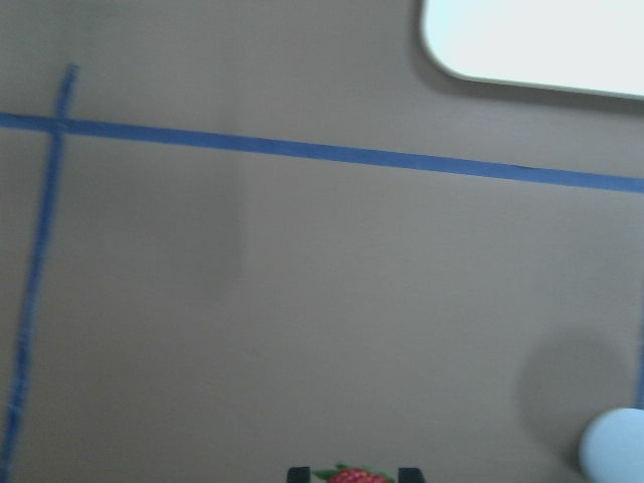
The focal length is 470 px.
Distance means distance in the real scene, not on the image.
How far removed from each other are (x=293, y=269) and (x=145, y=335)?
0.102m

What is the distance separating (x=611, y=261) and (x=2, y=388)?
15.73 inches

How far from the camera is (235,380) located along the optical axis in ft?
0.974

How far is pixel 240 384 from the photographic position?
29.7 centimetres

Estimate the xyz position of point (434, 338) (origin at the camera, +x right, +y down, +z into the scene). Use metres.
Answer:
(0.072, 0.061, 0.304)

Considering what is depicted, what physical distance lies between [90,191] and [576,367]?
13.17 inches

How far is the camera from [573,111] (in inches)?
12.31

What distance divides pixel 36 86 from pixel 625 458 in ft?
1.376

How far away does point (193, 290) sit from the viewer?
0.298 metres

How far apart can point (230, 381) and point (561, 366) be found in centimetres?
21.6

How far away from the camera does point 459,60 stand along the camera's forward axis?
1.010 feet

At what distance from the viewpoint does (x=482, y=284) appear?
1.005 ft

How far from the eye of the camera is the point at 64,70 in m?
0.298

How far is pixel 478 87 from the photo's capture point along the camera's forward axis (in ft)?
1.017

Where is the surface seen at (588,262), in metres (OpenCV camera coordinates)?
(0.176, 0.012, 0.310)

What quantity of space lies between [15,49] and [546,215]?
0.360m

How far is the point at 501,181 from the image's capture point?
1.013 ft

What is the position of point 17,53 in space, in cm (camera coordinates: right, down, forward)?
(-19.5, -12.2, 29.7)
